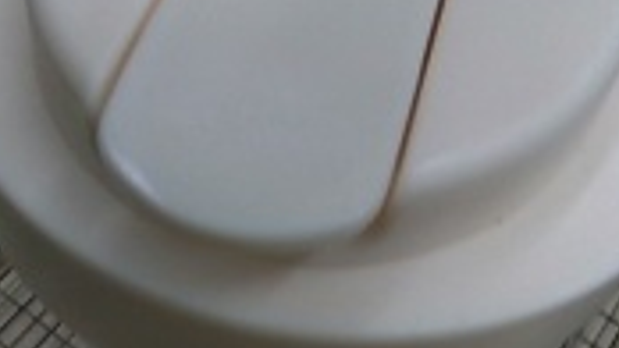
The z-distance from the camera to the wide cream flip lid seen at (339, 76) is 6.9 centimetres.
The z-distance from the camera to the spot at pixel (410, 282) is 6.6 centimetres.
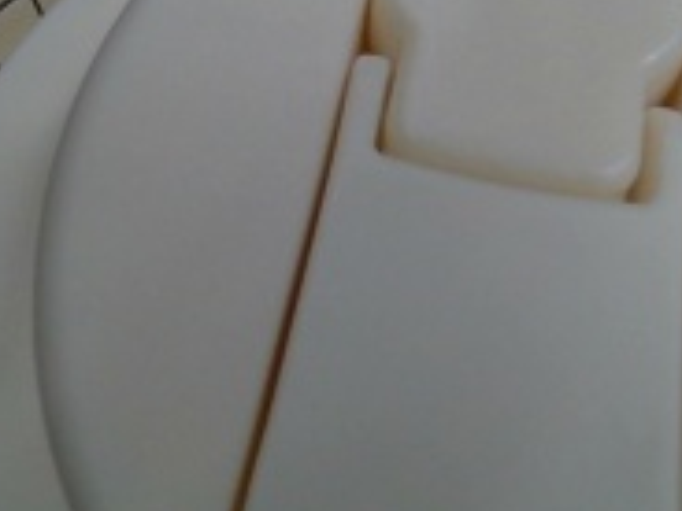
The z-distance from the camera to the lid seen at (498, 279) is 5.3 centimetres.
The z-distance from the camera to the spot at pixel (98, 116) is 5.9 centimetres.
